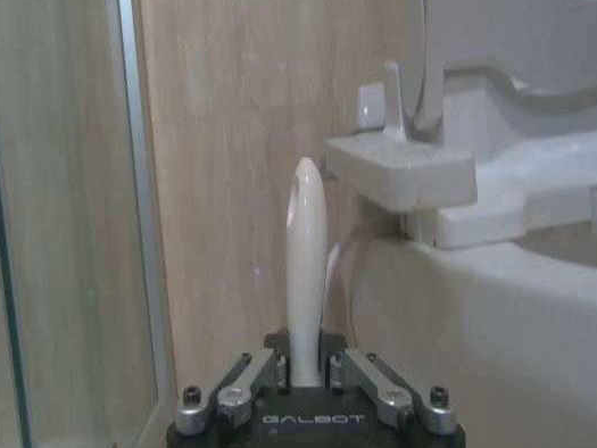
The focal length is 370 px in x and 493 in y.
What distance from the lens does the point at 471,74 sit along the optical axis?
41.9cm

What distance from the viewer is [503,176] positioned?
0.41 m

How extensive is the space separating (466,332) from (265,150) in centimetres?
49.4

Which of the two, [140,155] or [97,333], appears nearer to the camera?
[97,333]

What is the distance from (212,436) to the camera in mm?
114

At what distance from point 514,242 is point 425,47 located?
0.18 m

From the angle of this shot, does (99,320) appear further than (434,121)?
Yes

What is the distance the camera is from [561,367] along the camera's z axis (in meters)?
0.24

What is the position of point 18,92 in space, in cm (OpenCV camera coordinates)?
(-32.4, -11.4, 41.4)

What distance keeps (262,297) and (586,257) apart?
0.51m

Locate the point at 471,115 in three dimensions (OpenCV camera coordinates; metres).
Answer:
(0.199, -0.094, 0.427)

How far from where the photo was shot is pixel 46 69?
0.47 meters

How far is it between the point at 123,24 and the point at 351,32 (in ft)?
1.46

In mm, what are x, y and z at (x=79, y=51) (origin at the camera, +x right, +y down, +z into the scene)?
(-339, -199, 555)

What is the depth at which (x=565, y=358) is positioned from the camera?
24.1 cm

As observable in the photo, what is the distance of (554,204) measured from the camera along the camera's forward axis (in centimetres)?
40.3

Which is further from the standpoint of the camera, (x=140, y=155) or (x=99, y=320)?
(x=140, y=155)

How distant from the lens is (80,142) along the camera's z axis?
1.833 feet

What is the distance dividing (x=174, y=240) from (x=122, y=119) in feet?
0.67

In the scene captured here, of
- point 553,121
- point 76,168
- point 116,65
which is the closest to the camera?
point 553,121

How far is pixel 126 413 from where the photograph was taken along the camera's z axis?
664mm

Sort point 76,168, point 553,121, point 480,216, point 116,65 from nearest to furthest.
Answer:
point 480,216, point 553,121, point 76,168, point 116,65

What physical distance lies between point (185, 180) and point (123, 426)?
1.183 feet
